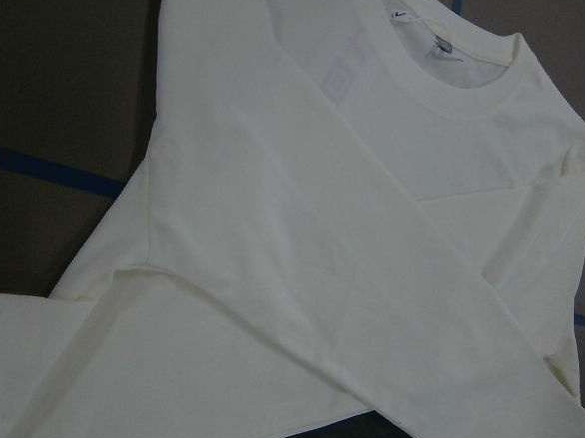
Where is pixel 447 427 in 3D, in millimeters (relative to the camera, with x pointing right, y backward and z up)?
(119, -352, -160)

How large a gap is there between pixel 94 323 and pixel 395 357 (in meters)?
0.204

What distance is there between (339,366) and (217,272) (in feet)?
0.353

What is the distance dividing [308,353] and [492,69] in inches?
11.42

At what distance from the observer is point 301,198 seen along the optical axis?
11.90 inches

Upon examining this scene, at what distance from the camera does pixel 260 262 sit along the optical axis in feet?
0.934

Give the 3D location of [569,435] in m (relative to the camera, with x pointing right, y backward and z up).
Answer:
(0.260, -0.427, -0.203)

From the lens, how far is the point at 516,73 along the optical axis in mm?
418

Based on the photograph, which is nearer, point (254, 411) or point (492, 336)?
point (254, 411)

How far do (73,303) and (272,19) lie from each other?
206mm

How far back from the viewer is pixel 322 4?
318mm

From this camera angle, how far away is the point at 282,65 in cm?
30.0

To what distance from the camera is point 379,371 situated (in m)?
0.323

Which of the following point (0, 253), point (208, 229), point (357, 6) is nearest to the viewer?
point (0, 253)

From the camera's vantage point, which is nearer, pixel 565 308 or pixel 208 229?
pixel 208 229

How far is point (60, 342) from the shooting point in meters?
0.230

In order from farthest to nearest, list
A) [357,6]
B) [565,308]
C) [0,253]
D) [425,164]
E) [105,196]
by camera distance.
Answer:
[565,308] → [425,164] → [357,6] → [105,196] → [0,253]

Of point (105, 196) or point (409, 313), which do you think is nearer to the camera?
point (105, 196)

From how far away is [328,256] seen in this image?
30.9 cm

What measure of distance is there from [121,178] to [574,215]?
42.1cm

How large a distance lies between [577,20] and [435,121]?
243 mm

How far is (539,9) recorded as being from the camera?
440 mm

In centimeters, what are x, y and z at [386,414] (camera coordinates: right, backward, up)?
(6.6, -32.3, -13.8)
